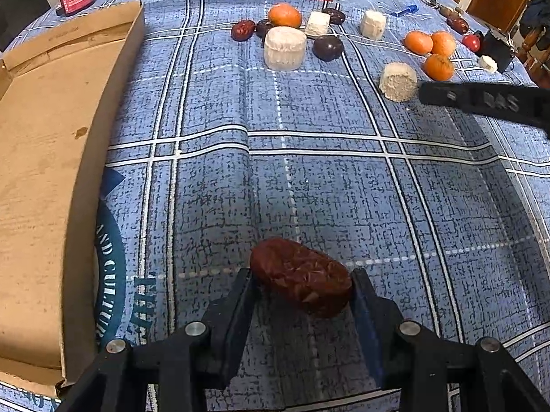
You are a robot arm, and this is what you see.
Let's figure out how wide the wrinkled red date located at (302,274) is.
0.9 inches.
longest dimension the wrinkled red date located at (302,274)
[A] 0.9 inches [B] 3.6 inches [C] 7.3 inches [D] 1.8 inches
[D] 1.8 inches
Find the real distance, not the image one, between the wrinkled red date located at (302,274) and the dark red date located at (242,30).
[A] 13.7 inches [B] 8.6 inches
[B] 8.6 inches
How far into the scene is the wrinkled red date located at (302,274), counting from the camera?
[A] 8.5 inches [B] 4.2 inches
[B] 4.2 inches
